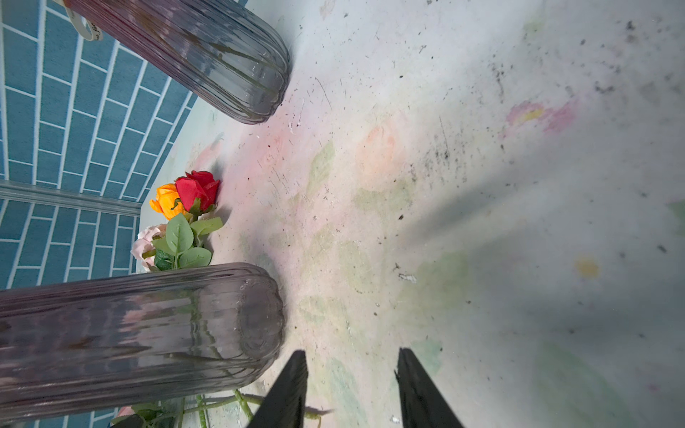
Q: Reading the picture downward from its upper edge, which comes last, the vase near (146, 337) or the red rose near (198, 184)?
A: the vase
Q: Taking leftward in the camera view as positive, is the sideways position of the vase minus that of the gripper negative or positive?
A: positive
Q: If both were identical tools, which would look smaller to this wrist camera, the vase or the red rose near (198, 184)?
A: the red rose
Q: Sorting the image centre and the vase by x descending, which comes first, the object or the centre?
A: the centre
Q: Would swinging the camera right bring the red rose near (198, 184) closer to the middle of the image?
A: no
